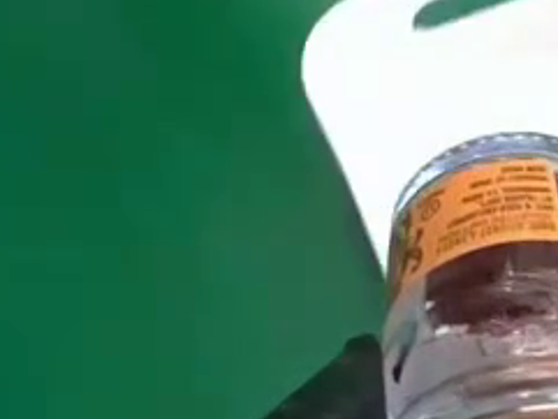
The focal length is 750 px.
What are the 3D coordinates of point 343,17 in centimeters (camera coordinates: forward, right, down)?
(22.4, 2.0, -5.6)

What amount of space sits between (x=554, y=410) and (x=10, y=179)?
0.920ft

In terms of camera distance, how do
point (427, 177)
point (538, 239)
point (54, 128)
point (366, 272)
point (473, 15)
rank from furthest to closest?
point (54, 128) → point (366, 272) → point (473, 15) → point (427, 177) → point (538, 239)

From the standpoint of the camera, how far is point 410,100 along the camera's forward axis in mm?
286

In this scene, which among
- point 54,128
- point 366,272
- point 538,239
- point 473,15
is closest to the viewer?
point 538,239

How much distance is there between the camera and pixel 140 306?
29.7 centimetres

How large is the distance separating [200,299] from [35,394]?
67mm

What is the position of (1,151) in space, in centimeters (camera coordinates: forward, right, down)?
(32.7, -10.4, -2.2)

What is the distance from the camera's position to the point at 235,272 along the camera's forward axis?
294mm

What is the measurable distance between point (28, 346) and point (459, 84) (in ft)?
0.614

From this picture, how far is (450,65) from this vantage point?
272mm

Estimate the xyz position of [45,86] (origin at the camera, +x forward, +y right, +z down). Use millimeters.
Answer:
(331, -89, -48)

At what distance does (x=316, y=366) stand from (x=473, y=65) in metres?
0.126

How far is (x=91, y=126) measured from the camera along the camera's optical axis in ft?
1.059

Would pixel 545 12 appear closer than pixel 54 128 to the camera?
Yes

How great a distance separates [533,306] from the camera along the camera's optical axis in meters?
0.084

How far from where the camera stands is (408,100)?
28.6 cm

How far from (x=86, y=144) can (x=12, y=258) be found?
2.01 inches

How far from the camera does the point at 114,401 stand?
289mm

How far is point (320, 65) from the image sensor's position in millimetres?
227

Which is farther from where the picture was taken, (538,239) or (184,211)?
(184,211)

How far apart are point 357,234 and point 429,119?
0.053 metres

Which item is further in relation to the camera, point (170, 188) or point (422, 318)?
point (170, 188)
